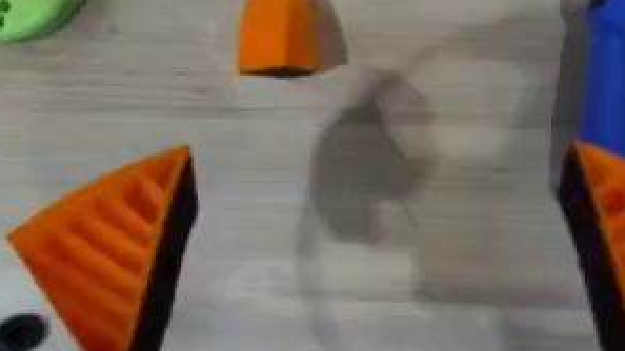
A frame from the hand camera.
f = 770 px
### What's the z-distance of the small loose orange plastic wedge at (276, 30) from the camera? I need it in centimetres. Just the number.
31

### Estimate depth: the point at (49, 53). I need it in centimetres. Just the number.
40

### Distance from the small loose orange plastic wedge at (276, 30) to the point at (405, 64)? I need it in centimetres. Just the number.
9

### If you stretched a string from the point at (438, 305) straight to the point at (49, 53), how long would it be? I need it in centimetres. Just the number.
24

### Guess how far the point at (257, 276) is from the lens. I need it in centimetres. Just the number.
40

